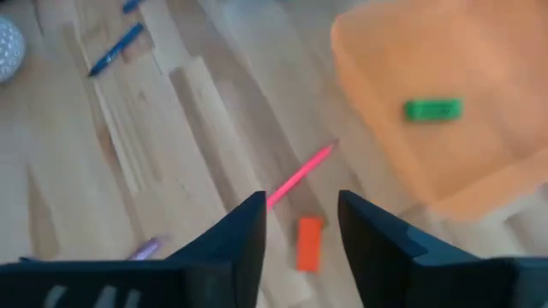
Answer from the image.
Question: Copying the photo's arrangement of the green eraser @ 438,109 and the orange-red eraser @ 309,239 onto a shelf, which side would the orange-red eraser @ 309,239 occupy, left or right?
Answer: left

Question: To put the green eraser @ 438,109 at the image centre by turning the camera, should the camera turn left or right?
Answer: right

